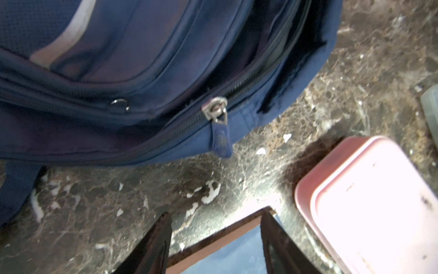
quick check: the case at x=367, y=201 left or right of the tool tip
Hmm, right.
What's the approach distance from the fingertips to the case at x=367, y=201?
Still 0.02 m.
